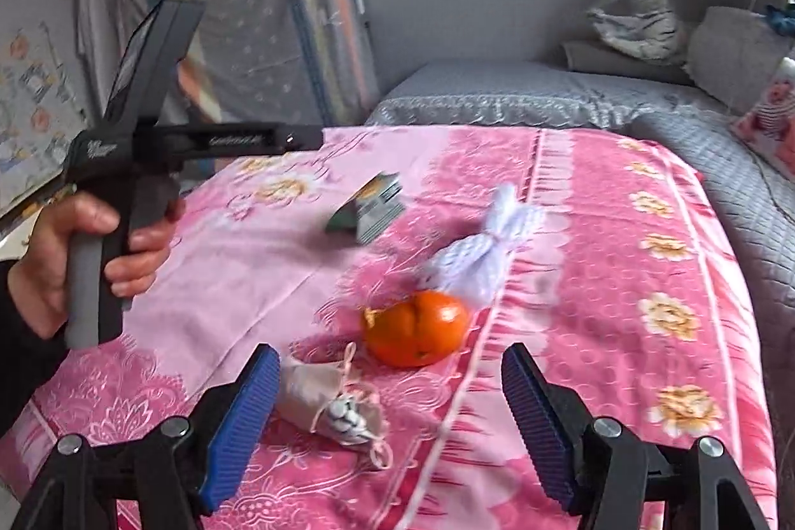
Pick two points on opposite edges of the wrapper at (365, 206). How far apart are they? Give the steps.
Physical span ≈ 4.3 cm
Edge pixels: (353, 194), (386, 228)
Span in the image = √((386 − 353)² + (228 − 194)²) = 47 px
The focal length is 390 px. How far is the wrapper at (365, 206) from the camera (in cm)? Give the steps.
Depth = focal length × physical span ÷ span in the image = 390 × 4.3 ÷ 47 = 35.7 cm
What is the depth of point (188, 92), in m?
2.000
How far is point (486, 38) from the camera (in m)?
1.959
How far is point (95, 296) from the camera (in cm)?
18.7
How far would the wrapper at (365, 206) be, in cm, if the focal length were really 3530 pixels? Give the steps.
Depth = focal length × physical span ÷ span in the image = 3530 × 4.3 ÷ 47 = 323.0 cm
